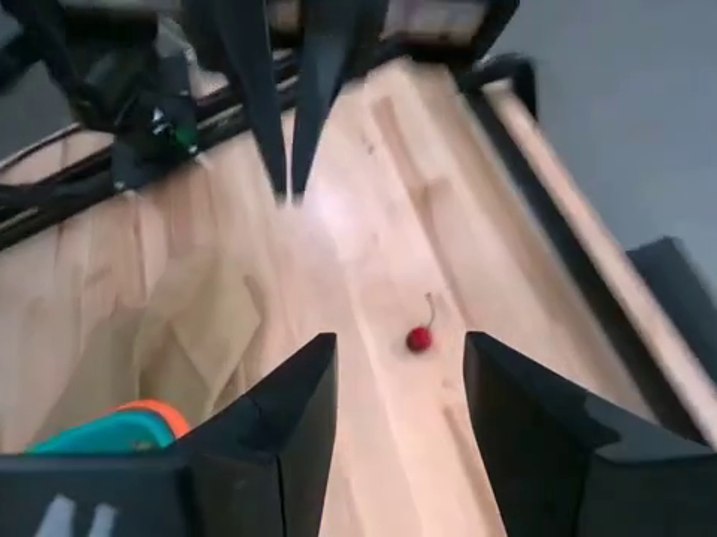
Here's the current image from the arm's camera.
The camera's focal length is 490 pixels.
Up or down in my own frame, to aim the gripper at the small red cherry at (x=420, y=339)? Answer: Shift down.
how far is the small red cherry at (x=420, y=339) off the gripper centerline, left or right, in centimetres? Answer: Maybe 4.0 cm to the right.
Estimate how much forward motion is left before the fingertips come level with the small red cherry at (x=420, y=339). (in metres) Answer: Approximately 0.271 m.
